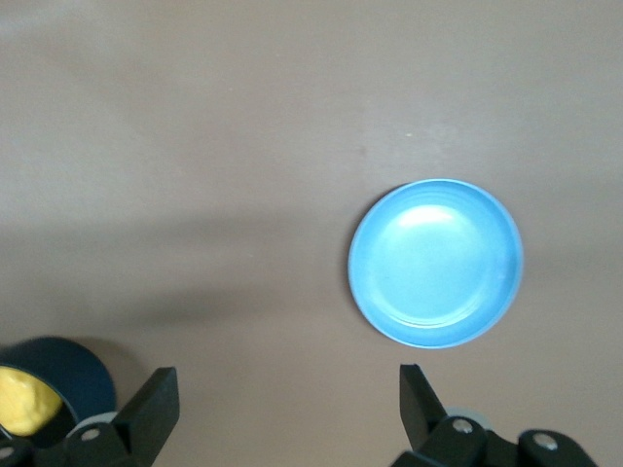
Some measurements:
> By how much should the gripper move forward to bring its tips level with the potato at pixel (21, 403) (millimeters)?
roughly 229 millimeters
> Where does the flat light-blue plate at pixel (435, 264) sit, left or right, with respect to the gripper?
right
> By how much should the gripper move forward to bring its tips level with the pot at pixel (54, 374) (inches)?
roughly 8.6 inches
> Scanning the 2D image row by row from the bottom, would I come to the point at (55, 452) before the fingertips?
yes
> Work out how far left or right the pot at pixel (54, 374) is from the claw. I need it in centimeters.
25.9 centimeters left
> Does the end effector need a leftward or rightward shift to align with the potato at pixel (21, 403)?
left
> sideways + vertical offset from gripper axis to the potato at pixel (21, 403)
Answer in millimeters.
304 millimeters left; 150 millimeters down
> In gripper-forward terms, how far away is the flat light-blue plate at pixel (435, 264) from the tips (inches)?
roughly 10.9 inches
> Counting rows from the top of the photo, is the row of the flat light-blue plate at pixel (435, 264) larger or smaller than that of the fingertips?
smaller
